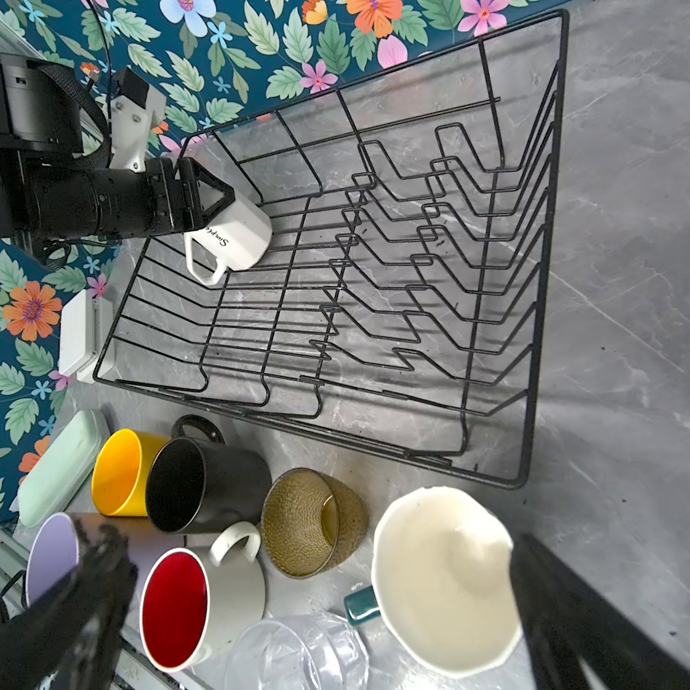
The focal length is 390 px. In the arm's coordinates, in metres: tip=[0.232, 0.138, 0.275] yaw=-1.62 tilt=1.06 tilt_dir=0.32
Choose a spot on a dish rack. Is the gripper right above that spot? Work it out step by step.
Dish rack: pixel (369, 343)
Where the gripper would land: (497, 550)
Error right in the picture: about -0.087 m
Error up in the picture: about 0.181 m
Picture right, in the arm's axes = (cos(yaw), sin(yaw)) = (cos(-1.62), sin(-1.62)) = (-0.049, -0.999)
Picture up, in the arm's axes = (-sin(yaw), cos(yaw)) = (0.999, -0.049)
Move = error right * picture right + error up * picture up = -0.087 * (-0.049, -0.999) + 0.181 * (0.999, -0.049) = (0.185, 0.078) m
Target = tip + move = (0.232, 0.138) + (0.185, 0.078) = (0.417, 0.216) m
Length of the move = sqrt(0.185^2 + 0.078^2) = 0.201 m
Lined up (within 0.02 m)? 0.201 >= 0.02, so no
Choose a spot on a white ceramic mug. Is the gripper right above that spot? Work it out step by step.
White ceramic mug: pixel (208, 616)
Where the gripper would land: (497, 550)
Error right in the picture: about -0.211 m
Error up in the picture: about -0.043 m
Picture right, in the arm's axes = (cos(yaw), sin(yaw)) = (cos(-1.62), sin(-1.62)) = (-0.049, -0.999)
Picture up, in the arm's axes = (-sin(yaw), cos(yaw)) = (0.999, -0.049)
Move = error right * picture right + error up * picture up = -0.211 * (-0.049, -0.999) + (-0.043) * (0.999, -0.049) = (-0.033, 0.213) m
Target = tip + move = (0.232, 0.138) + (-0.033, 0.213) = (0.199, 0.351) m
Length of the move = sqrt((-0.033)^2 + 0.213^2) = 0.216 m
Lined up (within 0.02 m)? 0.216 >= 0.02, so no
